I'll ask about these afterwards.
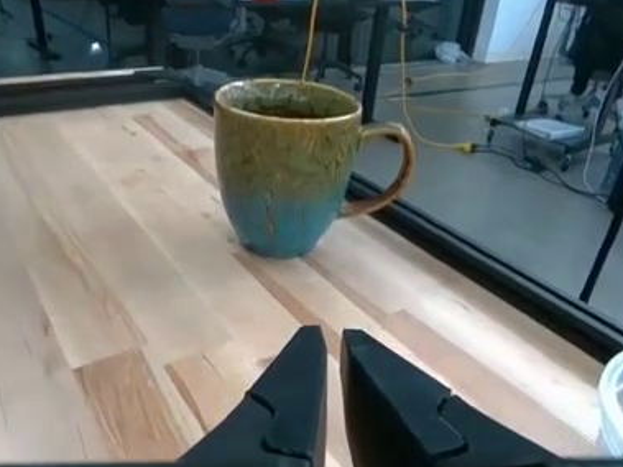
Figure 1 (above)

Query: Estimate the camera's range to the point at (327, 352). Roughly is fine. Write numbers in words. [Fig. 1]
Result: nine centimetres
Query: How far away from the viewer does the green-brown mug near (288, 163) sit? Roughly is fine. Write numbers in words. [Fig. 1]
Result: thirty-five centimetres
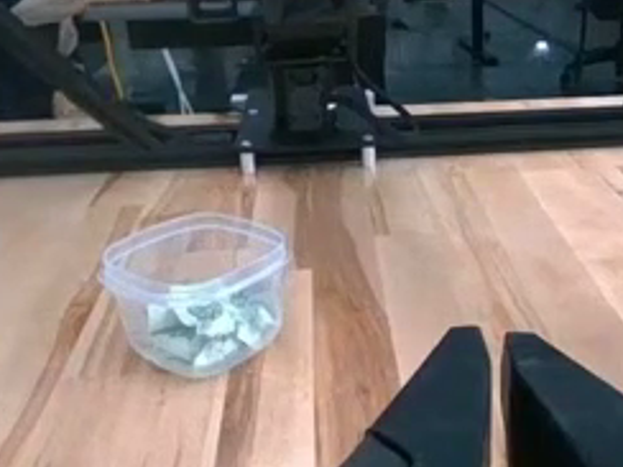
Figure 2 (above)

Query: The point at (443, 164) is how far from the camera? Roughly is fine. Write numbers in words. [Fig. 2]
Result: seventy-three centimetres
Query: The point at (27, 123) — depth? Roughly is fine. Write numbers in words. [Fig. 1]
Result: sixty-one centimetres
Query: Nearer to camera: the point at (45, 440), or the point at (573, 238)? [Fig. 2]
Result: the point at (45, 440)
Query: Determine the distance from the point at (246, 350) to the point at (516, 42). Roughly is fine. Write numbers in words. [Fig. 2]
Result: three hundred fifty-eight centimetres
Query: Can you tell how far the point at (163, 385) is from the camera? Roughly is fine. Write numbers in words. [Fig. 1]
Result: twenty-eight centimetres
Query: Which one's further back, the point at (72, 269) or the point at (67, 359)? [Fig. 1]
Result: the point at (72, 269)
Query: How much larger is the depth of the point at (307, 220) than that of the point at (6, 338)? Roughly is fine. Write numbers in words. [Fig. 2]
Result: fourteen centimetres
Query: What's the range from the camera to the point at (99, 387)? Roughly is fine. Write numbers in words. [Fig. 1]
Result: twenty-seven centimetres
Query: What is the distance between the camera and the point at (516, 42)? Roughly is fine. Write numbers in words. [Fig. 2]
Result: three hundred seventy-six centimetres
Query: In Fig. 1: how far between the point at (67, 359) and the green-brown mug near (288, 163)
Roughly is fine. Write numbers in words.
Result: eighteen centimetres
